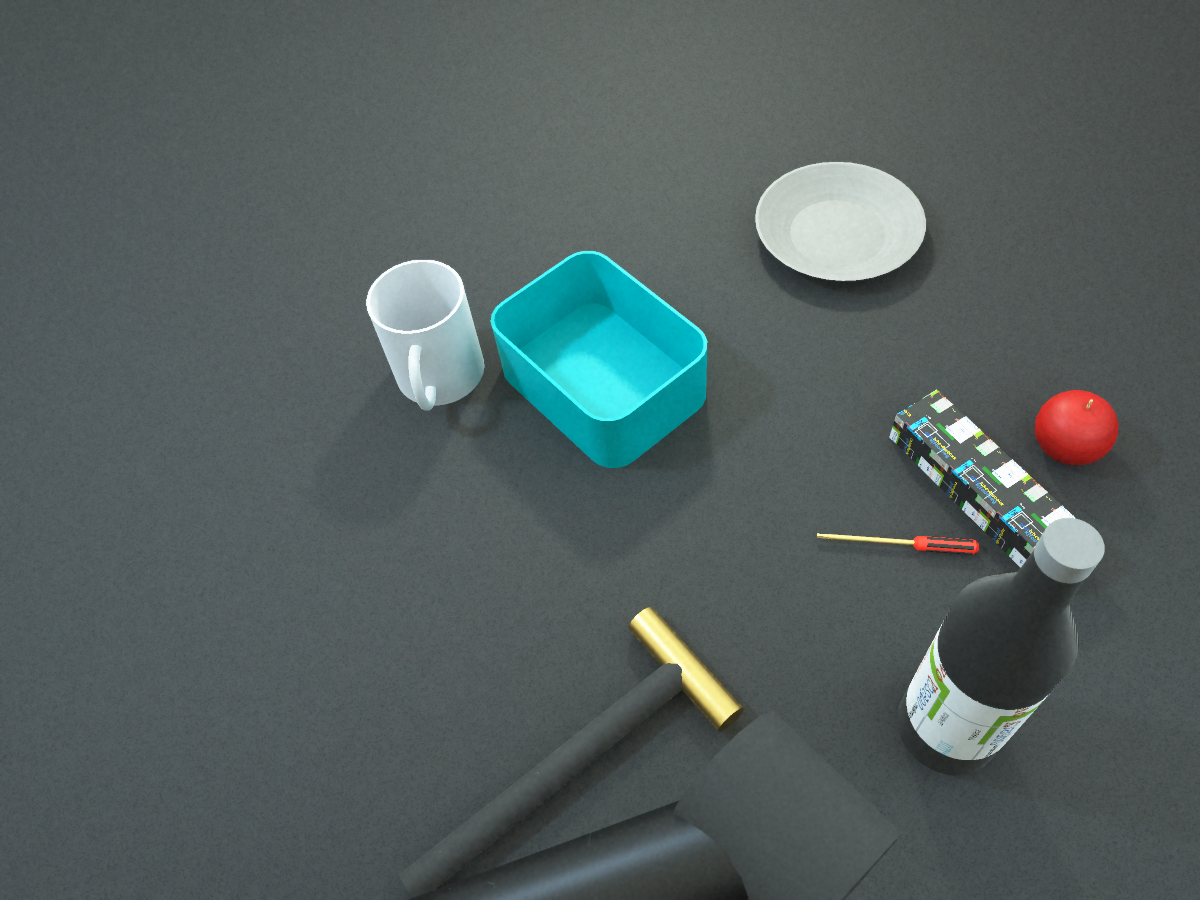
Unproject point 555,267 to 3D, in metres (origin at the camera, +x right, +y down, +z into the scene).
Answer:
(-0.043, -0.176, 0.958)

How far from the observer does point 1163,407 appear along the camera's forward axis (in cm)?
90.9

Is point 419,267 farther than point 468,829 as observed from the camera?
Yes

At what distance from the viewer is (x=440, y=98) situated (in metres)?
1.24

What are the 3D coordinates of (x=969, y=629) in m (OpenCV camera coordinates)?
(0.223, 0.108, 0.598)

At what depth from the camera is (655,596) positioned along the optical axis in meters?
0.84

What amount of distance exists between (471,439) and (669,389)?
202 mm

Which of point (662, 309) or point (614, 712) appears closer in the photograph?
point (614, 712)

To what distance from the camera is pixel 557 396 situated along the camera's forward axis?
0.89 meters

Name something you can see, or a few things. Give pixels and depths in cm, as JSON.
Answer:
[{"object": "hammer", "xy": [582, 750], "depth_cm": 75.2}, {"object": "mug", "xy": [431, 348], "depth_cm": 90.2}]

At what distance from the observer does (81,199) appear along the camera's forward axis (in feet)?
3.88

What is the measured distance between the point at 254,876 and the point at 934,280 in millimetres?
823

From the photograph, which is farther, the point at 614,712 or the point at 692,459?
the point at 692,459

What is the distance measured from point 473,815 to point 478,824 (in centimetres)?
1.2

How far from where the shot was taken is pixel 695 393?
3.016 ft

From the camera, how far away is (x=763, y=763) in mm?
453

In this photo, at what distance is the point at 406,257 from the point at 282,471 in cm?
28.7

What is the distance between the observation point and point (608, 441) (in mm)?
881
